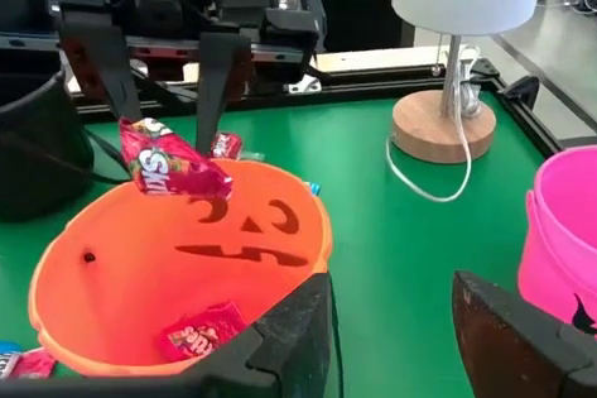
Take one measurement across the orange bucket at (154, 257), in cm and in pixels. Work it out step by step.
Real size ≈ 17.8 cm
Opposite edges: (47, 348), (295, 177)
Size in the image = √((295 − 47)² + (348 − 177)²) = 301 px
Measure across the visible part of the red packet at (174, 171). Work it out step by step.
Real size ≈ 3.2 cm
Opposite edges: (173, 194), (176, 134)
Size in the image = √((176 − 173)² + (194 − 134)²) = 60 px
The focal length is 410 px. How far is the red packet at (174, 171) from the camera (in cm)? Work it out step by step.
Depth = focal length × real size / size in the image = 410 × 3.2 / 60 = 21.9 cm
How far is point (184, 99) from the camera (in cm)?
61.1
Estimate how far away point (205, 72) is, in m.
0.231
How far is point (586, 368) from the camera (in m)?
0.062
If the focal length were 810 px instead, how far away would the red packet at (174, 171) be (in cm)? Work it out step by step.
Depth = focal length × real size / size in the image = 810 × 3.2 / 60 = 43.2 cm
